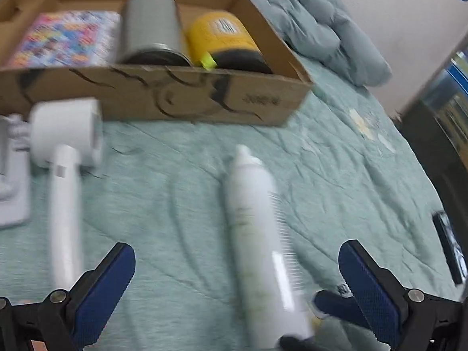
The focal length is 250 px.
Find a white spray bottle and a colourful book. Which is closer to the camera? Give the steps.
White spray bottle: pixel (261, 245), depth ≈ 19.4 cm
Colourful book: pixel (69, 37), depth ≈ 22.5 cm
Compare the depths: 19.4 < 22.5
Closer to the camera: white spray bottle
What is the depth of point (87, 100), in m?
0.17
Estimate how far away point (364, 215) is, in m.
0.30
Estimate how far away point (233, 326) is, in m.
0.17
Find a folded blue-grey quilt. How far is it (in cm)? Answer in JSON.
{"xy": [315, 17], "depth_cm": 50.7}
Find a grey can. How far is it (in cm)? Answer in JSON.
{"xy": [153, 29], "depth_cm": 20.8}
